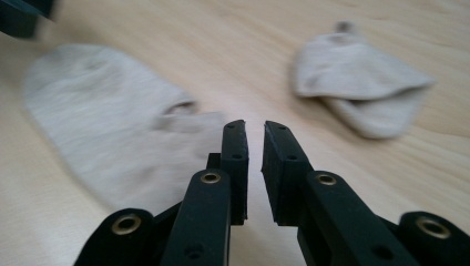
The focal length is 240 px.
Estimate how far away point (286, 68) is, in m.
0.20
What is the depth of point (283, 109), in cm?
17.4
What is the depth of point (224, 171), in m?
0.07
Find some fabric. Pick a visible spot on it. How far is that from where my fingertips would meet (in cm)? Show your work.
Where the fingertips would meet: at (253, 146), depth ≈ 11.2 cm
Fabric: at (369, 87), depth ≈ 16.3 cm
Ahead = object depth - fingertip depth = 16.3 - 11.2 = 5.1 cm
Right of the fingertips ≈ 8.3 cm
Down from the fingertips ≈ -3.8 cm
Total distance = √(ahead² + right² + down²) = √(5.1² + 8.3² + (-3.8)²) = 10.5 cm
